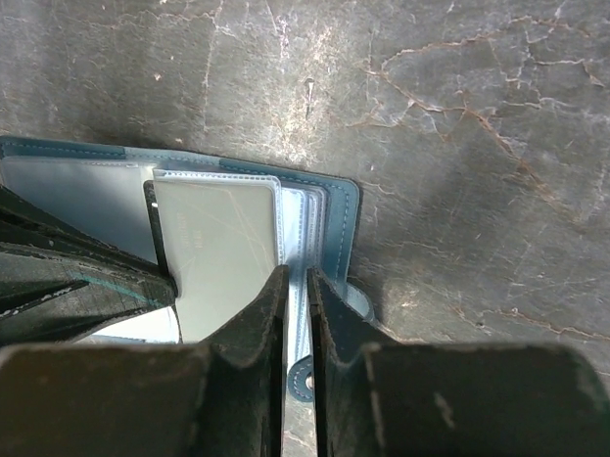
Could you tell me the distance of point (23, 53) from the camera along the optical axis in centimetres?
17.4

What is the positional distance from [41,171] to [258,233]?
0.092 metres

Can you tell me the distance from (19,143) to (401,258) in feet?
0.544

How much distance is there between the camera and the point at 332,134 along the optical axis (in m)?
0.137

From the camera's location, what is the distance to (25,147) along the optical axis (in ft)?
0.527

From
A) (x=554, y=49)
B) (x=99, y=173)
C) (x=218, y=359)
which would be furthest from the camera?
(x=99, y=173)

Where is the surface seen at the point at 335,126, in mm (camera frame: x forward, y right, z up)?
(136, 11, 36)

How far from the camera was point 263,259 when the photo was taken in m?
0.155

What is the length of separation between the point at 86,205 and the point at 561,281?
7.26 inches

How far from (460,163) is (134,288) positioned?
134 mm

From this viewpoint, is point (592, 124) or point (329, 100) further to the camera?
point (329, 100)

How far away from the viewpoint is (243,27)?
13.4 cm

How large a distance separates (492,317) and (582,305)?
2.8 cm

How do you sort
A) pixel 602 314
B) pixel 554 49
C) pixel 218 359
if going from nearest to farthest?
pixel 218 359 → pixel 554 49 → pixel 602 314

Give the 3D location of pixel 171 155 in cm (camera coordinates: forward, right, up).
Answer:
(16.2, -5.6, 3.1)

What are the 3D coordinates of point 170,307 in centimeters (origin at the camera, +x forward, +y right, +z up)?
(18.0, -6.3, -3.7)

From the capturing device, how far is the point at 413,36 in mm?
117

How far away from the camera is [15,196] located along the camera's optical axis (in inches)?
5.67

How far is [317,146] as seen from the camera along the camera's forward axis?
14.1 cm

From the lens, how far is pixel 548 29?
105mm

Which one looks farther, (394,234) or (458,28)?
(394,234)

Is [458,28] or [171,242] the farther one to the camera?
[171,242]

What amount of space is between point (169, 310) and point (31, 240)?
6.8cm
